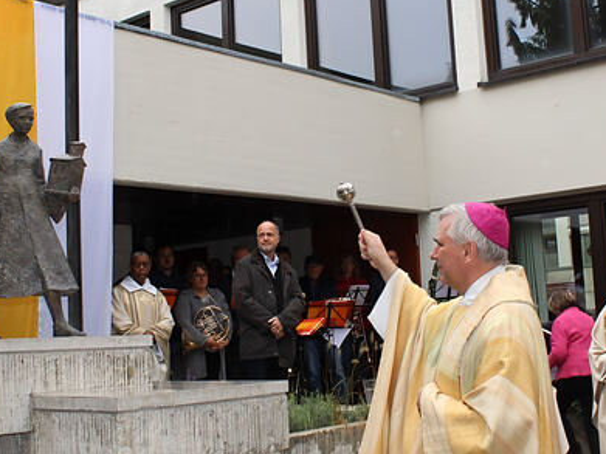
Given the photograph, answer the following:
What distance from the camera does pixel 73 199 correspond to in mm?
6306

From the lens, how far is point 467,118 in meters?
12.0

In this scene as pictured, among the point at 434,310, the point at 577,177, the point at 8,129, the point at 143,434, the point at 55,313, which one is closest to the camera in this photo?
the point at 434,310

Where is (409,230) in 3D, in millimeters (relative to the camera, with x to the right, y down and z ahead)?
(1545, 44, 12668)

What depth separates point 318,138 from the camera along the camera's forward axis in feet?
36.5

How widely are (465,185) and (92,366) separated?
7.34 metres

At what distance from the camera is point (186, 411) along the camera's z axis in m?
4.76

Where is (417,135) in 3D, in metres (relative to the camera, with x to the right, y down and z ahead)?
(1.62, -1.29, 12.43)

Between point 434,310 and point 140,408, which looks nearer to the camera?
point 434,310

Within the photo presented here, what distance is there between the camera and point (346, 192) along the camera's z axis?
12.1 feet

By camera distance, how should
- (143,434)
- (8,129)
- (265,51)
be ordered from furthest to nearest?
(265,51)
(8,129)
(143,434)

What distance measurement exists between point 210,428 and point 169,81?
18.5 ft

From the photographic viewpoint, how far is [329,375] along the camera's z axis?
9451 millimetres

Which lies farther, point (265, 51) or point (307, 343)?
point (265, 51)

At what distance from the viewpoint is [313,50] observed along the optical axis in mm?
13979

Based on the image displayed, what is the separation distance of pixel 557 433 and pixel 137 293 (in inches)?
239

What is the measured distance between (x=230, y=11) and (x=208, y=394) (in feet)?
36.8

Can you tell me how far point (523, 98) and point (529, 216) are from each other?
1.59m

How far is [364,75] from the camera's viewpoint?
44.3 feet

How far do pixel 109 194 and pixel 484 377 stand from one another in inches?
255

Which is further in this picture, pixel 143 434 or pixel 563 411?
pixel 563 411

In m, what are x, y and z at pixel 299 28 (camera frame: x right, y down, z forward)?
(-0.04, -3.10, 13.91)

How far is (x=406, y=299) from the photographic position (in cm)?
362
